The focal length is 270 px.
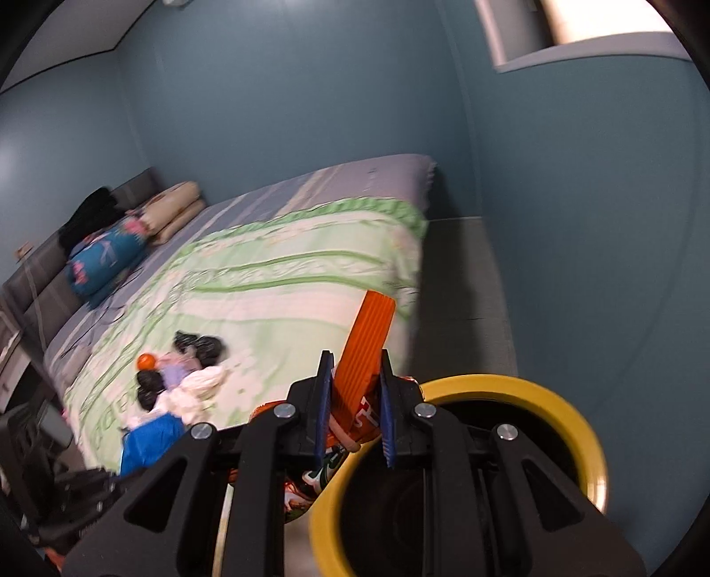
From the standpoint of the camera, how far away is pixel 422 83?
114.2 cm

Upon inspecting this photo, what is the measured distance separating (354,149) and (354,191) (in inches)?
26.81

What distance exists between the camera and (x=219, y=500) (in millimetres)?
52

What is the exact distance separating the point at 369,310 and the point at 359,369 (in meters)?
0.027

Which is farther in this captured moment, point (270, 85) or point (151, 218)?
point (151, 218)

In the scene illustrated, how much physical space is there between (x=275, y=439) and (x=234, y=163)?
2118mm

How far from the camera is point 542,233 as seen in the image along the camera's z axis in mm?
489

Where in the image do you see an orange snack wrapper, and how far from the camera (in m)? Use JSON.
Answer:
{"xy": [365, 342], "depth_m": 0.115}

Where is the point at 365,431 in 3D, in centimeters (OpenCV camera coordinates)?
(0.5, 6.1, 10.5)

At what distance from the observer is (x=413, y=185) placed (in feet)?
3.351

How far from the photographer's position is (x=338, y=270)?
0.511 meters

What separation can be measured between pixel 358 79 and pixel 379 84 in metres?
0.125

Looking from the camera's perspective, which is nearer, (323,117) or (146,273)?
(146,273)

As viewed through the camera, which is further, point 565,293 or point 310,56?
point 310,56

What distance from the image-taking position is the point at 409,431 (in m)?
0.073

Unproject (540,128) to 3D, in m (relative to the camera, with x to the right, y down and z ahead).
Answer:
(0.362, -0.310, 0.370)

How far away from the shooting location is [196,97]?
1411 millimetres

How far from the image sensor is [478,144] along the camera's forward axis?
3.863 ft
